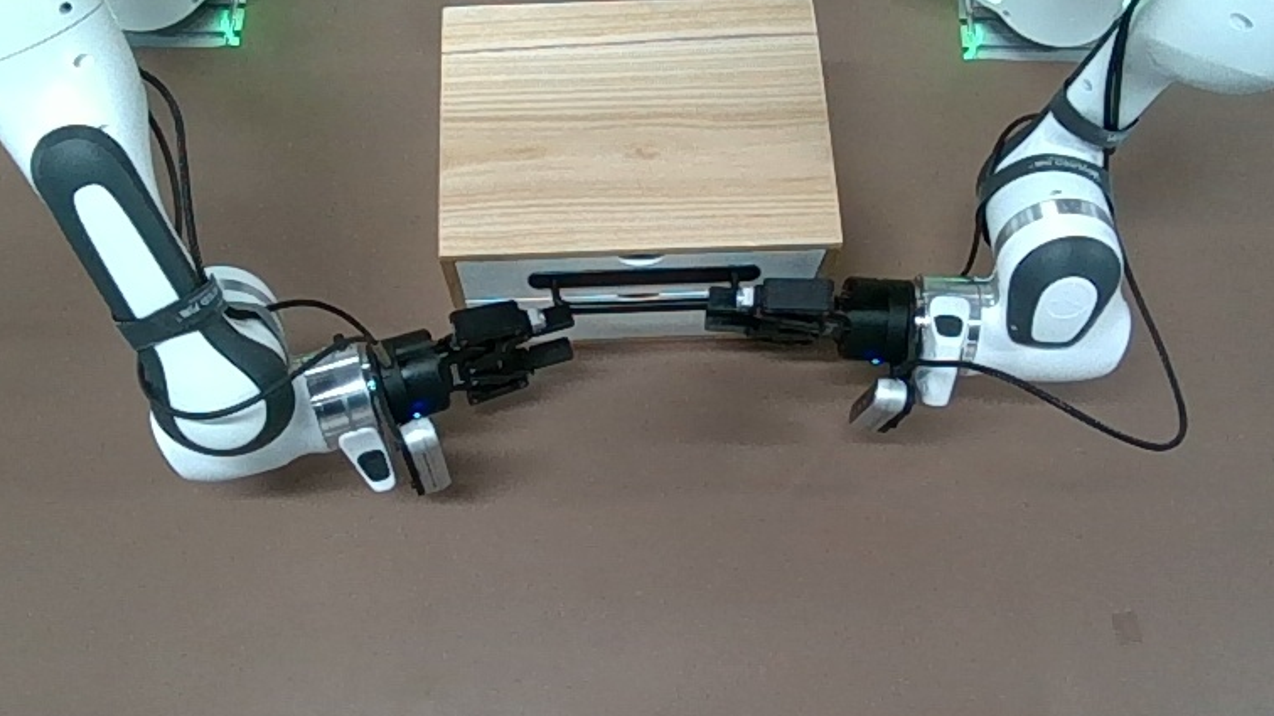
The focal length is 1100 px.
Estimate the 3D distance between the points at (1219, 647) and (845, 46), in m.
0.75
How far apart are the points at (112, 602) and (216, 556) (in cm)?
10.5
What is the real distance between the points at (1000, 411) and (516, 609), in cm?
52.8
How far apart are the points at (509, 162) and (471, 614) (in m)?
0.42
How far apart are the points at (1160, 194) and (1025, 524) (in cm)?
41.2
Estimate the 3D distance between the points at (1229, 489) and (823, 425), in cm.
40.4
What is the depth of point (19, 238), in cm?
118.5
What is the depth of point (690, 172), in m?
0.96
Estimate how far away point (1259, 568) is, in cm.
106.6
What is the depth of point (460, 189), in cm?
95.7
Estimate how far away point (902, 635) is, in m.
1.05
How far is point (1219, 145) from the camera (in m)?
1.22
